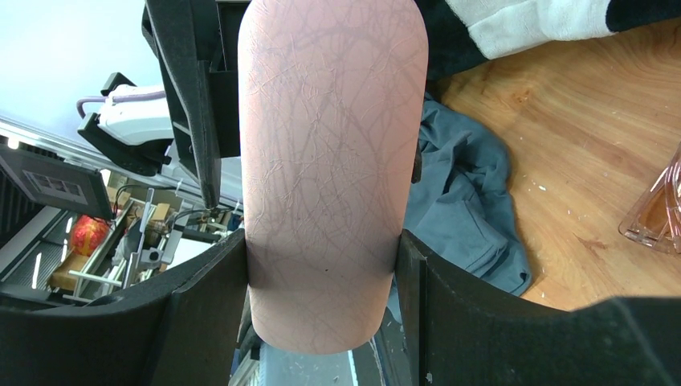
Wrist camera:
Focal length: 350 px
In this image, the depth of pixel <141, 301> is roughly 71 mm.
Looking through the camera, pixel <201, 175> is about 140 mm away.
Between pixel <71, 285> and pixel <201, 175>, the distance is 5423 mm.
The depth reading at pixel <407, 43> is 102 mm.
